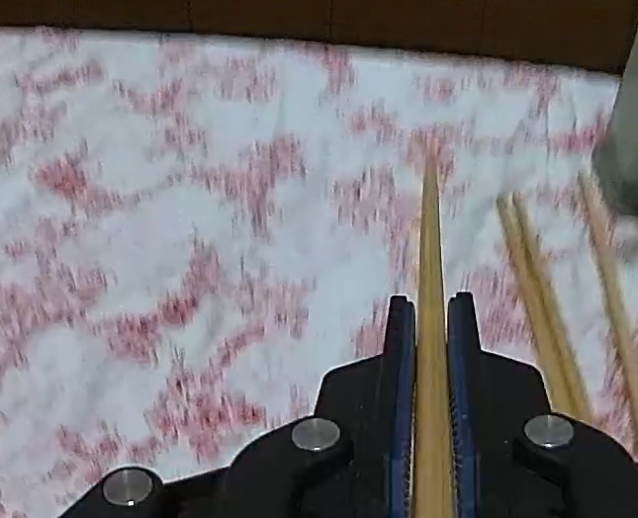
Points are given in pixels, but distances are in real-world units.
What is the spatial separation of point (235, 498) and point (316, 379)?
15.6 centimetres

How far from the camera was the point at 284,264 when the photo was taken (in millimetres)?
267

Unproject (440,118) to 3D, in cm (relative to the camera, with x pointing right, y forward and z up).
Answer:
(6.9, 33.7, 8.0)

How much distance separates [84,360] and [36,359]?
22mm

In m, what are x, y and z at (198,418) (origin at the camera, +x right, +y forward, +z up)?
(-0.046, 0.219, -0.060)

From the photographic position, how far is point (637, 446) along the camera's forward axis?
0.664ft

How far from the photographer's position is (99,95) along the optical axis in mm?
354

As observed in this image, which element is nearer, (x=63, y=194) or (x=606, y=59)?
(x=63, y=194)

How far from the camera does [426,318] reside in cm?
12.3

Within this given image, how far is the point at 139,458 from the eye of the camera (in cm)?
20.8

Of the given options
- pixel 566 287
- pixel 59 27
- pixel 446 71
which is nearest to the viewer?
pixel 566 287

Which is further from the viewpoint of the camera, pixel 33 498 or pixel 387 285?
pixel 387 285

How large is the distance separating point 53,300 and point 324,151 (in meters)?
0.157

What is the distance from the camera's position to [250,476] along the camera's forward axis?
78 millimetres

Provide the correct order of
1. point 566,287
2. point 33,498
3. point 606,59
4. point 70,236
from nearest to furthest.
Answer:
point 33,498
point 566,287
point 70,236
point 606,59

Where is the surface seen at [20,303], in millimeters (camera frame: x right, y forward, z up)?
(-134, 251, -24)

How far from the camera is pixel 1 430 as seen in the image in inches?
8.31

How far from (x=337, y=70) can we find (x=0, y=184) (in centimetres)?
21.5

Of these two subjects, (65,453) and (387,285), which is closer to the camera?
(65,453)

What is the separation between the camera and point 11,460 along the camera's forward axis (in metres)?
0.203

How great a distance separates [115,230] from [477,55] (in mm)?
1387

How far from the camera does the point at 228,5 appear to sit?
1474 mm

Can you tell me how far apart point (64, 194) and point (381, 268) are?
0.166 metres
